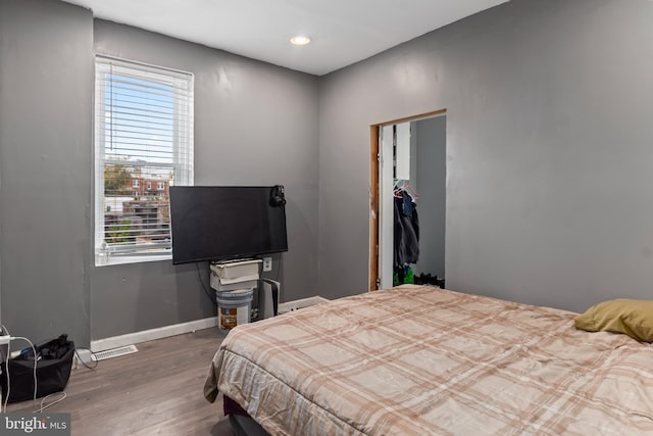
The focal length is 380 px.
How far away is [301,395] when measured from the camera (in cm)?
141

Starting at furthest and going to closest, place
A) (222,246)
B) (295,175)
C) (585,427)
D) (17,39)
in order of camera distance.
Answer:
(295,175) > (222,246) > (17,39) > (585,427)

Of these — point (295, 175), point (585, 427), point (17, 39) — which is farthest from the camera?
point (295, 175)

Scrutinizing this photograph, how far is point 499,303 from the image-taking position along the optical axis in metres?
2.43

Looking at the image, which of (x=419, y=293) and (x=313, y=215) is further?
(x=313, y=215)

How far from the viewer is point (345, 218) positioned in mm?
4066

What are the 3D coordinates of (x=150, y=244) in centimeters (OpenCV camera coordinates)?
(-154, 23, 333)

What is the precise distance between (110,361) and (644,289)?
3558 mm

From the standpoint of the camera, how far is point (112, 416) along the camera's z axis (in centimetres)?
216

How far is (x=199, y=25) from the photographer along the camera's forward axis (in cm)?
308

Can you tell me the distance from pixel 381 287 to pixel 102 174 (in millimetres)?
2723

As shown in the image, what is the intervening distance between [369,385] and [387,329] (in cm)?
60

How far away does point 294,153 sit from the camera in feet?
13.6

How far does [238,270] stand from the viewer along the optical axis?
343 cm

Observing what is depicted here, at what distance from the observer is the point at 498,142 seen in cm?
276

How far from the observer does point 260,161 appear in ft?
12.8

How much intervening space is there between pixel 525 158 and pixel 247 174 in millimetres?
2474

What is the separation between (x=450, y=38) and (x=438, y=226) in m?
2.57

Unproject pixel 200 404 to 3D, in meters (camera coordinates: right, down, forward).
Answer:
(-0.76, 1.12, 2.29)

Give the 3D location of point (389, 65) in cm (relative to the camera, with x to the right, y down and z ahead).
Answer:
(59, -142, 355)

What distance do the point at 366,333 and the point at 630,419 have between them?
103 cm

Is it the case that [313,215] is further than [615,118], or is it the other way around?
[313,215]

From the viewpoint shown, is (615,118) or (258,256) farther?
(258,256)
